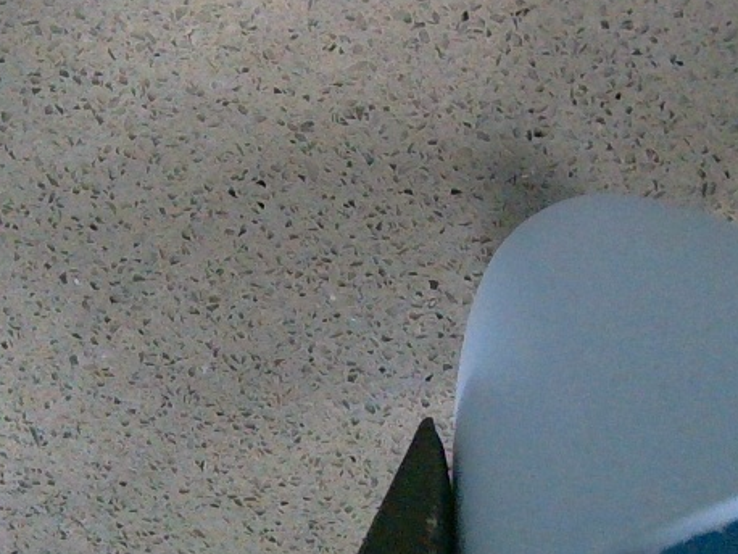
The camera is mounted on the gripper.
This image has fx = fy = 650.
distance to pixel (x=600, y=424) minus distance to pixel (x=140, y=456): -12.8 centimetres
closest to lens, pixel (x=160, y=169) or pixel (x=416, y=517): pixel (x=416, y=517)
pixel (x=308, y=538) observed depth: 19.2 centimetres
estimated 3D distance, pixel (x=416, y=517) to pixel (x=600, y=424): 2.4 centimetres
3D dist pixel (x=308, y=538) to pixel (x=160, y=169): 11.6 centimetres
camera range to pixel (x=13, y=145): 18.2 centimetres
